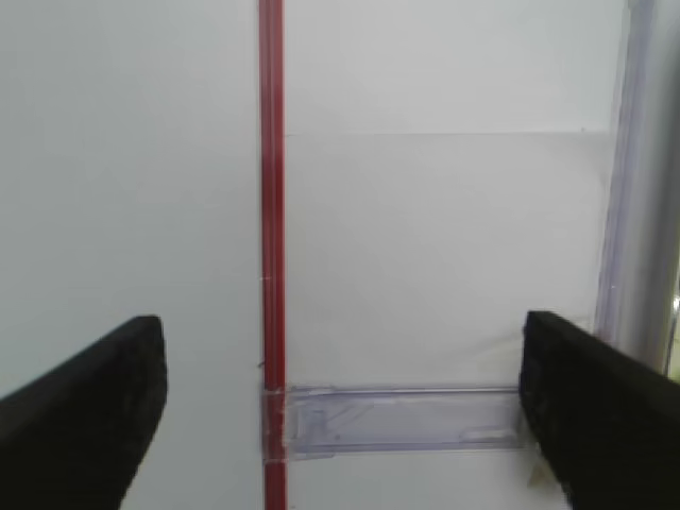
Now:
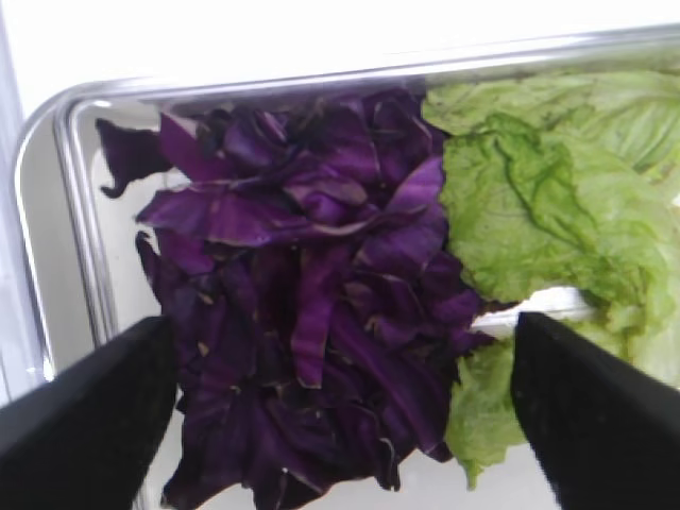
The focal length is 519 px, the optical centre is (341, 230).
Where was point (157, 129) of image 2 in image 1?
out of view
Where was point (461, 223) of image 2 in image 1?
out of view
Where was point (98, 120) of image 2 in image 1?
out of view
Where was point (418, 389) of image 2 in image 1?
out of view
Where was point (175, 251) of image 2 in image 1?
out of view
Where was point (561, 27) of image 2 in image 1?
out of view
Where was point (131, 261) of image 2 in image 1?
out of view
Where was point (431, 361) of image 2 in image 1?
out of view
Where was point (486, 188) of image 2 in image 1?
out of view
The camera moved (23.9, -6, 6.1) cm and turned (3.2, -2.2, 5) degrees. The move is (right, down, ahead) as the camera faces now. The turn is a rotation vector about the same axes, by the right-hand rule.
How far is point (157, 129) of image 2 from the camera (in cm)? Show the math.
In image 1: out of view, so can't triangulate
Depth ≈ 15.4 cm
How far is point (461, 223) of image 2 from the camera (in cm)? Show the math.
In image 1: out of view, so can't triangulate
Depth ≈ 15.4 cm
